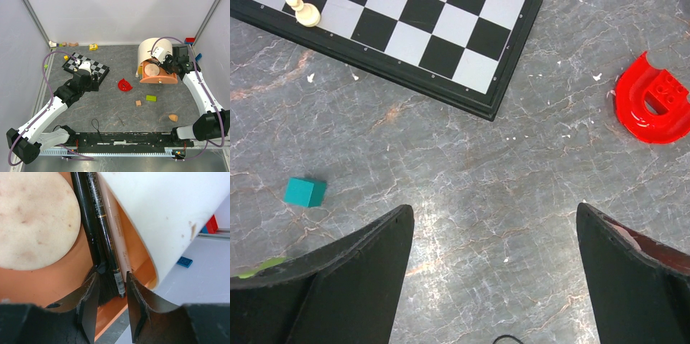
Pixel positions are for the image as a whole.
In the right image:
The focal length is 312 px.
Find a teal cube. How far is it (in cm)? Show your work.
Position in the image: (304, 192)
Opposite edges: (303, 207), (307, 178)
Size in the image = sqrt((307 - 303)^2 + (207 - 178)^2) = 29 px
Physical size ≈ 2.8 cm
Depth = focal length * physical size / size in the image = 312 * 2.8 / 29 = 30.1 cm
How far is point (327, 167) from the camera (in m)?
0.329
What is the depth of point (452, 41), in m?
0.305
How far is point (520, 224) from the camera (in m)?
0.337
